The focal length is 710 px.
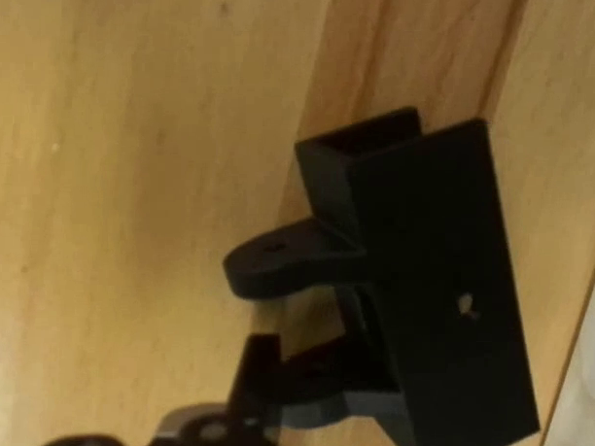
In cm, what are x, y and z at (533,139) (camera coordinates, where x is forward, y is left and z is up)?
(17.7, -5.9, 2.1)

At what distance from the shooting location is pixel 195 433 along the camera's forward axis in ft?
0.367

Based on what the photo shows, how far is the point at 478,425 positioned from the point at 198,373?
66 millimetres

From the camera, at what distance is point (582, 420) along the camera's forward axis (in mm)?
191

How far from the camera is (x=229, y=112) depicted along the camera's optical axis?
157mm

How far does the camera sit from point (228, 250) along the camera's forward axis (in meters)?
0.164

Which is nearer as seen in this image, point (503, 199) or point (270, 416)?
point (270, 416)

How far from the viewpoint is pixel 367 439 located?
0.188 m

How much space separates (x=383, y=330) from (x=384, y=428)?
0.124ft

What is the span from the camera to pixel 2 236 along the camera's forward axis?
0.492ft

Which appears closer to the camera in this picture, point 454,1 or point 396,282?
point 396,282

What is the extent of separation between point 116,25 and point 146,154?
2.6 centimetres

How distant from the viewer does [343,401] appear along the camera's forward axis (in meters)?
0.156

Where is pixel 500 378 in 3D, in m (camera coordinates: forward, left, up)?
(0.155, -0.045, -0.035)

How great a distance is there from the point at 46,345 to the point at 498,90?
0.119 m

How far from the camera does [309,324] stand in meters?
0.173

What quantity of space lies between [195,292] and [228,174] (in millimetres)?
28

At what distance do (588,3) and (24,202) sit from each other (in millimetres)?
138

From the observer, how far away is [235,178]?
0.526 ft

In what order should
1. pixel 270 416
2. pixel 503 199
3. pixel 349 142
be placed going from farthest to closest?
pixel 503 199, pixel 349 142, pixel 270 416

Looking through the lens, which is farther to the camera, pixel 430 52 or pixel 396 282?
pixel 430 52

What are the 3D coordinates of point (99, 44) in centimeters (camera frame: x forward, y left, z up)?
(14.7, 3.9, 3.5)

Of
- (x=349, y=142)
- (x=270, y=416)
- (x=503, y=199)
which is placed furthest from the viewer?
(x=503, y=199)
